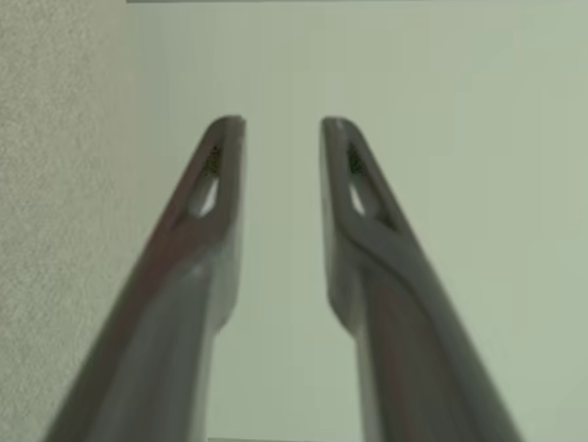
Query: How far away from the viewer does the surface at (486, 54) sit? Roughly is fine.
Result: roughly 76 cm
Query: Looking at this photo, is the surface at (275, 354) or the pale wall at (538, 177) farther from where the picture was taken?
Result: the surface at (275, 354)
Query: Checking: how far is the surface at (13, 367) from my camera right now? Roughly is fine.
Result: roughly 27 cm
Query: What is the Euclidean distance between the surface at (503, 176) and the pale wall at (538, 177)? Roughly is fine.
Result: roughly 5 cm
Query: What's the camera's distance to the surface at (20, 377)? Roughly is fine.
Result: roughly 27 cm
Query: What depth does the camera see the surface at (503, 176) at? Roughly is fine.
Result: roughly 87 cm
